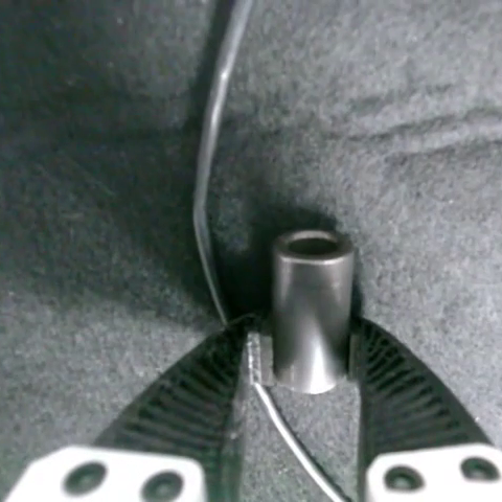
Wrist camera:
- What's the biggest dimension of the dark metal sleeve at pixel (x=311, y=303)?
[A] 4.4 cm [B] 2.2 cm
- [A]
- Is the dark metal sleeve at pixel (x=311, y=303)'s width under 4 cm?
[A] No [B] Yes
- [B]
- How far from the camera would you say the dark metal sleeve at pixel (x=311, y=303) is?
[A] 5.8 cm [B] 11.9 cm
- [B]
